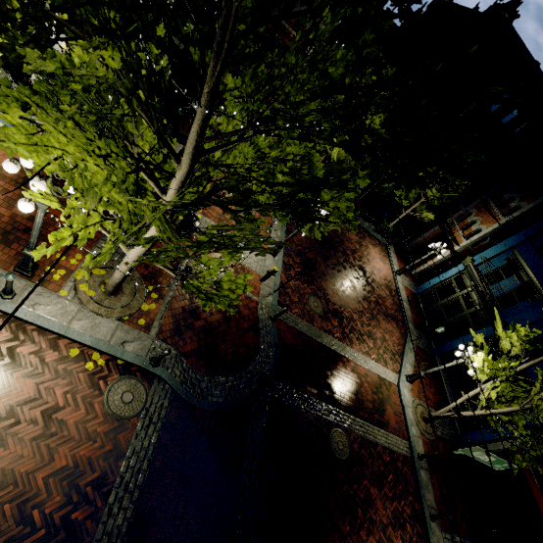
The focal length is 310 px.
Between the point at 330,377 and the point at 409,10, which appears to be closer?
the point at 409,10

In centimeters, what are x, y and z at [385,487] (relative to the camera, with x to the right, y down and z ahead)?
(411, 779, 1141)

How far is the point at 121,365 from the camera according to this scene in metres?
7.93

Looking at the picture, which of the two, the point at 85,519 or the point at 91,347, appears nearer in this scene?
the point at 85,519

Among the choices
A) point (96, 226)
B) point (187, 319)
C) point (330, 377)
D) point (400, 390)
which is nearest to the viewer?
point (96, 226)

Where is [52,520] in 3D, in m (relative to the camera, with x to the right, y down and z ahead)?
(-4.07, 4.63, 5.78)

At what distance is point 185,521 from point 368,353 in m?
10.6

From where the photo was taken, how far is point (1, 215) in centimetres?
787

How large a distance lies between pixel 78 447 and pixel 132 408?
129cm

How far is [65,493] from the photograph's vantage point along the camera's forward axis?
6077 millimetres

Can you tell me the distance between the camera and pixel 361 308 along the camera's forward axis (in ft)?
56.0

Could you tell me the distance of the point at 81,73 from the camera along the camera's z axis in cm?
257

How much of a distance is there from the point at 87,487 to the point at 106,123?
6906 millimetres

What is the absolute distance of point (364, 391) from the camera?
44.2 ft

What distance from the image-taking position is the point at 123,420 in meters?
7.34

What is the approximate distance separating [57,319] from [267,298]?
708 centimetres

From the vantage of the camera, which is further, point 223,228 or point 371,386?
point 371,386

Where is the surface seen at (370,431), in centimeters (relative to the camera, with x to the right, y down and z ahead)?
(391, 631, 1245)

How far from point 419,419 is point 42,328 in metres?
15.4

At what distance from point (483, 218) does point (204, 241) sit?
23.6 metres

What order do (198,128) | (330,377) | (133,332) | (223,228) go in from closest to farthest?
(198,128) → (223,228) → (133,332) → (330,377)

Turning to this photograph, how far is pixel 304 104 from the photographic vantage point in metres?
3.39

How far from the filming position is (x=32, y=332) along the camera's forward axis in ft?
23.3
